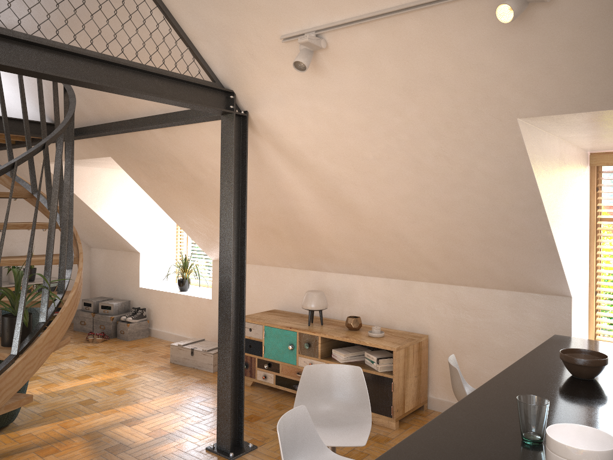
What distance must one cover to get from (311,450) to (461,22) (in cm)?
205

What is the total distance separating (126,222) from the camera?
7.03 metres

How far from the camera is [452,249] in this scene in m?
4.03

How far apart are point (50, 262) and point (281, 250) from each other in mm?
2516

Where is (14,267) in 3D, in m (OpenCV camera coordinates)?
(-3.76, 0.77, 6.84)

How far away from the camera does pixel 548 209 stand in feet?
11.0

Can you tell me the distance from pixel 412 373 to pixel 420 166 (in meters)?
1.85

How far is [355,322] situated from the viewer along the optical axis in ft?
15.3

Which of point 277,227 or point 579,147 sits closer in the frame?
point 579,147

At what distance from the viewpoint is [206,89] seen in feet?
11.6

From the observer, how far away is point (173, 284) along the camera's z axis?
7.51m

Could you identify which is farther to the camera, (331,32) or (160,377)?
(160,377)

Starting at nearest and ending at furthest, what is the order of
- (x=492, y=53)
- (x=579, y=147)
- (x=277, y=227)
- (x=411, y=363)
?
(x=492, y=53) < (x=579, y=147) < (x=411, y=363) < (x=277, y=227)

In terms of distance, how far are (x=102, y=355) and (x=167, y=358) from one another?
2.54ft

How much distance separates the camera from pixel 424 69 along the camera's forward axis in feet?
9.27

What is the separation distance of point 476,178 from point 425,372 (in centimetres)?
198

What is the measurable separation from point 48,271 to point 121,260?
450 cm

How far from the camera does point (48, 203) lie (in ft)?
13.2

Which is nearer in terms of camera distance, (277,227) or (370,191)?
(370,191)

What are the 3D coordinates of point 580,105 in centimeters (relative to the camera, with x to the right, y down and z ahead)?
(135, -50, 261)

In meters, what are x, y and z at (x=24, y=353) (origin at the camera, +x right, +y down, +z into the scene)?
(-1.52, 0.78, 2.86)

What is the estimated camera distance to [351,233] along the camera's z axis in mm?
4479

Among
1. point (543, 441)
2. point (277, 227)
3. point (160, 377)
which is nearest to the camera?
point (543, 441)
